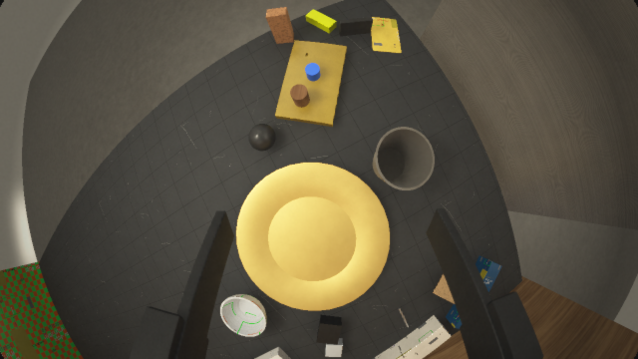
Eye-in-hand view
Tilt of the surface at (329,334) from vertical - 90 deg
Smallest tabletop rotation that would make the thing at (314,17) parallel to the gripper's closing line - 39 deg
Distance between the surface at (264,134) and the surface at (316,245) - 19.0 cm
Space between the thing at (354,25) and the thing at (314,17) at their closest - 1.3 cm
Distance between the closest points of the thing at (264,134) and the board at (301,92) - 1.9 cm
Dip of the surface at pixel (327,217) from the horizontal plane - 0 deg
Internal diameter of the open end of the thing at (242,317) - 7.7 cm
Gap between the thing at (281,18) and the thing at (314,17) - 4.0 cm
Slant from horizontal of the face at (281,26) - 90 deg
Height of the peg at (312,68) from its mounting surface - 2.2 cm
